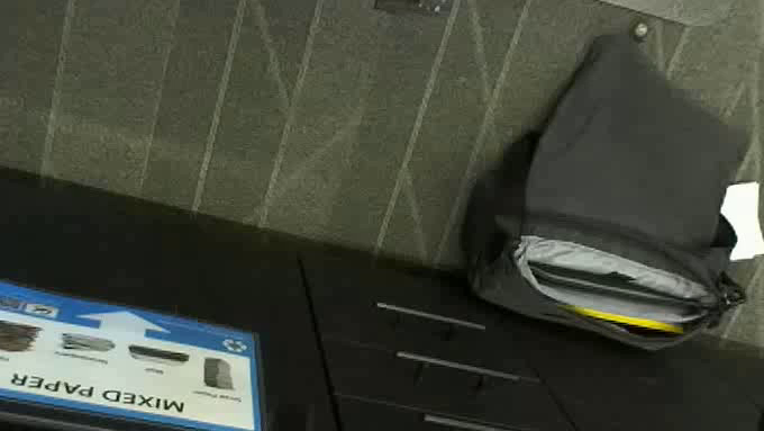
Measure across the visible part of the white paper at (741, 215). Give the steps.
True size ≈ 12.9 cm
Edge pixels: (738, 183), (747, 258)
Apparent size = √((747 - 738)² + (258 - 183)²) = 76 px
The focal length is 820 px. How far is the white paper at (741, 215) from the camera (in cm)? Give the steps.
Depth = focal length · true size / apparent size = 820 · 12.9 / 76 = 139.2 cm
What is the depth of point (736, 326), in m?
1.59
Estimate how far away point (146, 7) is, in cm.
116.3
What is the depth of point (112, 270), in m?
0.97
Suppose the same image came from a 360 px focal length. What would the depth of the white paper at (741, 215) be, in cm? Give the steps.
Depth = focal length · true size / apparent size = 360 · 12.9 / 76 = 61.1 cm
